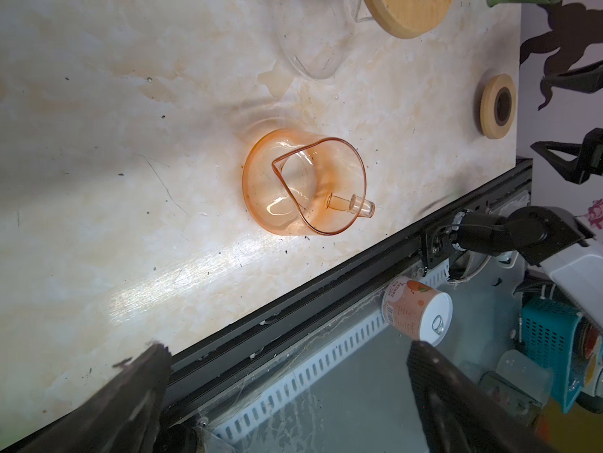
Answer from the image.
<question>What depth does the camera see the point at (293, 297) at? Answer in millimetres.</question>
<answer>311 millimetres</answer>
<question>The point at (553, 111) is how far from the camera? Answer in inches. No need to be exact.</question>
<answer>22 inches</answer>
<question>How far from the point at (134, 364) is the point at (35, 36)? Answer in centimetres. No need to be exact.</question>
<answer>22 centimetres</answer>
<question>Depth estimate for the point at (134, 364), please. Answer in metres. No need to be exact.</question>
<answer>0.08 metres</answer>
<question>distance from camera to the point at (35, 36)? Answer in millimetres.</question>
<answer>158 millimetres</answer>
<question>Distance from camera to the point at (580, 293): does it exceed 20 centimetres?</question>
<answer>yes</answer>
